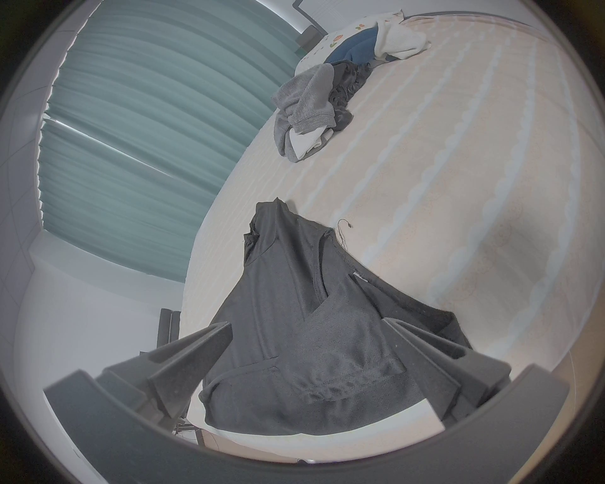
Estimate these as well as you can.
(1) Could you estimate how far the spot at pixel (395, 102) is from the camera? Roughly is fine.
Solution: Around 0.21 m
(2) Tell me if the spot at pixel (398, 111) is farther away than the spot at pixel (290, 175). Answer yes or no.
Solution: No
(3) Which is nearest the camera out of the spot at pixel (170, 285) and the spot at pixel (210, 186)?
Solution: The spot at pixel (210, 186)
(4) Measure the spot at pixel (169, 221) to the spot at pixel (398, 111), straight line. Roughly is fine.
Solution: Around 2.14 m
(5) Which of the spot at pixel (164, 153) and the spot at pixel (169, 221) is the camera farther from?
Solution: The spot at pixel (169, 221)
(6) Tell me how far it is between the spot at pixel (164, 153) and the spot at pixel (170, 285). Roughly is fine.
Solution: Around 1.91 m
